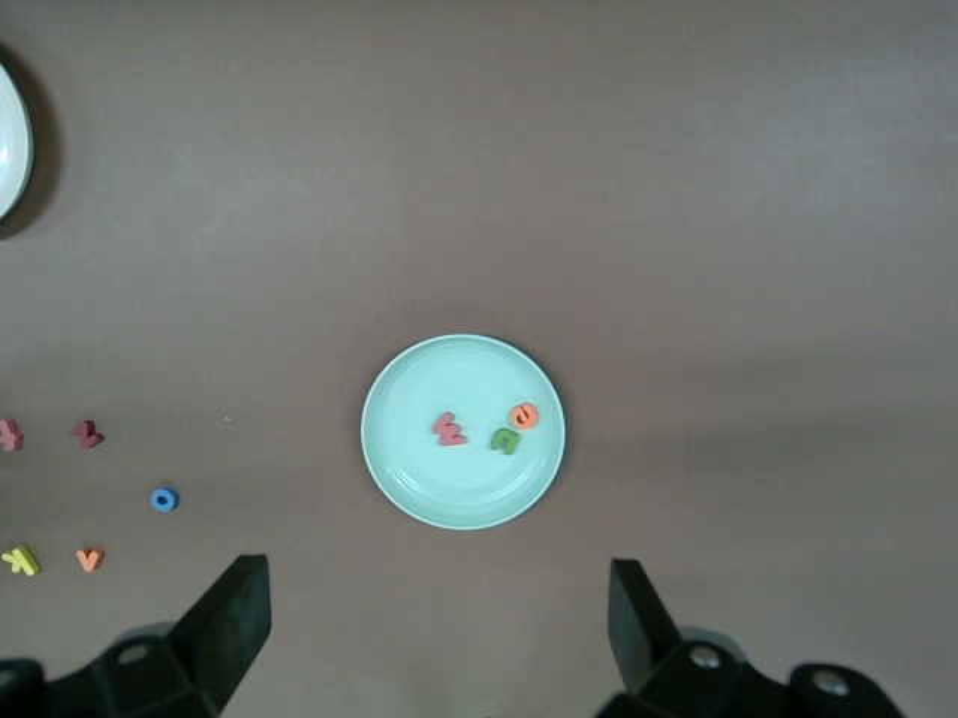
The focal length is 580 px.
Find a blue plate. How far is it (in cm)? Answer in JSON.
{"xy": [470, 485], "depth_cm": 59.3}
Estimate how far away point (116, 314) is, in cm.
57.7
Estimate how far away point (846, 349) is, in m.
0.56
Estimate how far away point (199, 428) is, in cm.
59.7
